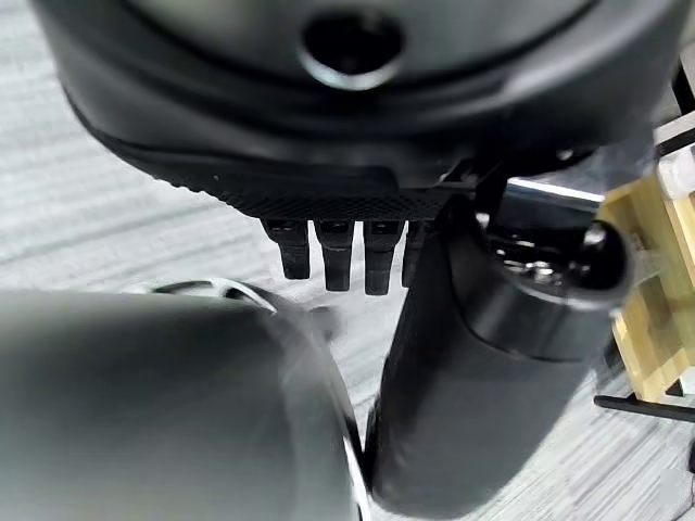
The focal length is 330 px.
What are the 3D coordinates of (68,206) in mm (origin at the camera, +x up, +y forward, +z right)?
(95, 473, -424)

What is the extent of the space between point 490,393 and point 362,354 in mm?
554

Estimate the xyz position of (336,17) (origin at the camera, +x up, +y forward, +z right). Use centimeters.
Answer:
(3.2, 4.1, -0.3)

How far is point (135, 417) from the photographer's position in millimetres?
69

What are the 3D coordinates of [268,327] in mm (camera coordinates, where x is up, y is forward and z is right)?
(-18, 106, -31)

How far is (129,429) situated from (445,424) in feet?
0.213

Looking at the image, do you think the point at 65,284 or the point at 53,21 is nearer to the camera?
the point at 53,21

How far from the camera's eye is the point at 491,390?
0.196 ft

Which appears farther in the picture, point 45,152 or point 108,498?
point 45,152

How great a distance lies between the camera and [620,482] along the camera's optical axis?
783 mm

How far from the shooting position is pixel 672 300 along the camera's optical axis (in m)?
0.750

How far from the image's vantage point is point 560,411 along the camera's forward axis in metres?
0.062

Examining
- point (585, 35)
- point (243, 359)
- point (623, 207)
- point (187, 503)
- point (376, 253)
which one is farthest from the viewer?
point (623, 207)

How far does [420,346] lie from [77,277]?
22.99 inches

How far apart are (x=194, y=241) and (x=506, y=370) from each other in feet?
1.807

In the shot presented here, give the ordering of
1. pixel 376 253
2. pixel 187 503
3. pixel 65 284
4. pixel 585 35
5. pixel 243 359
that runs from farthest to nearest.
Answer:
pixel 65 284
pixel 376 253
pixel 243 359
pixel 187 503
pixel 585 35

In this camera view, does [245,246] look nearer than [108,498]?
No

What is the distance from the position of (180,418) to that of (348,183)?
0.061 metres

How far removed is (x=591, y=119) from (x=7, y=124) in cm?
70.1

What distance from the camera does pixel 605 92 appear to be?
0.149ft

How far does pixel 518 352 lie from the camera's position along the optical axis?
0.054m

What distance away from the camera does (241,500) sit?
68 millimetres

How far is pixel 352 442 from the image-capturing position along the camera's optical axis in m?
0.096
